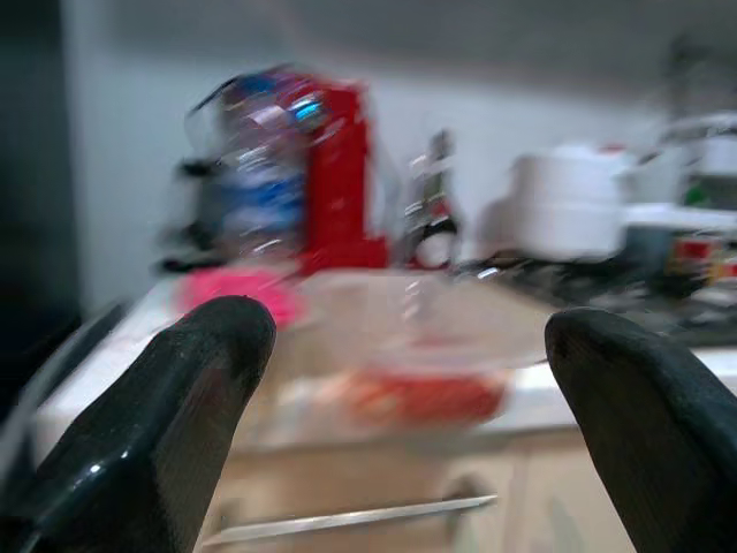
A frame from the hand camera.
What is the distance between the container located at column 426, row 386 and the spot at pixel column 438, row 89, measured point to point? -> Roughly 71.2 cm
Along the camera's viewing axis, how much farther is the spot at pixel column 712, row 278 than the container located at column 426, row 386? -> Roughly 55.2 cm
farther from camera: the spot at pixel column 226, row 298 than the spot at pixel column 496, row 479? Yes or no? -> No
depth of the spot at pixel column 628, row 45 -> Roughly 93.1 cm
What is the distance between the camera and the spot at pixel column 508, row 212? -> Roughly 82.3 cm
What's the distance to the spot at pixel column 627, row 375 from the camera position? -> Roughly 7.4 cm
